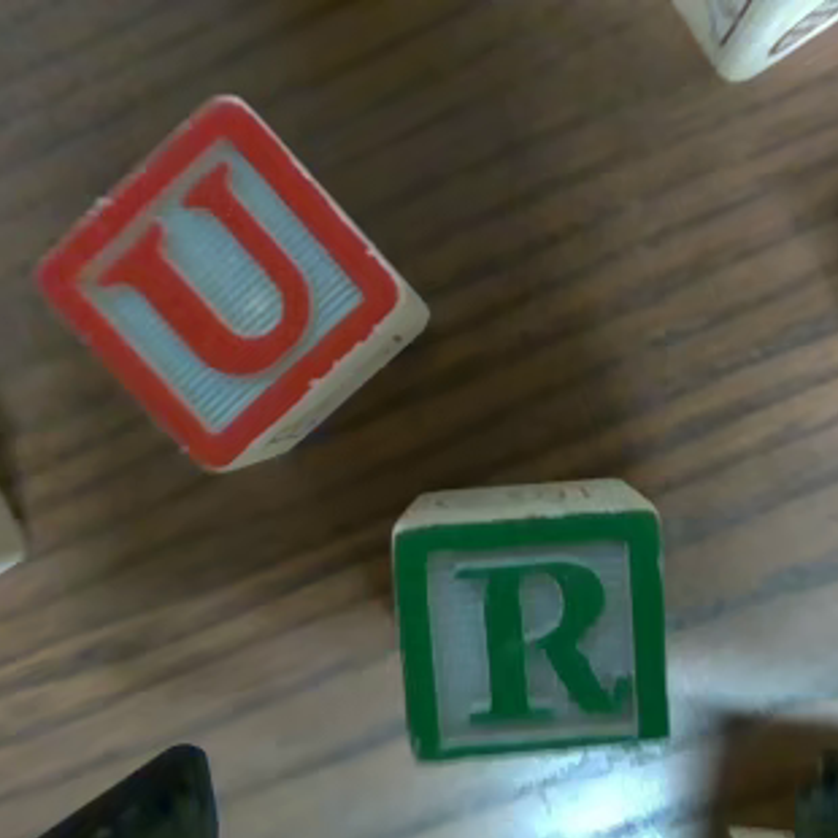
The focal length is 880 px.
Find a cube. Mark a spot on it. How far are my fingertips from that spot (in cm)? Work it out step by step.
Where the fingertips would meet: pixel (489, 797), depth ≈ 9.5 cm
Cube: pixel (531, 604), depth ≈ 9.7 cm
Forward = object depth - fingertip depth = 9.7 - 9.5 = 0.2 cm
Right of the fingertips ≈ 0.5 cm
Down from the fingertips ≈ -2.1 cm
Distance = √(forward² + right² + down²) = √(0.2² + 0.5² + (-2.1)²) = 2.2 cm
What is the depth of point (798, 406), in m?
0.125
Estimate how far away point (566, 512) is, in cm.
9.6
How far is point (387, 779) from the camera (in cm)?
13.1
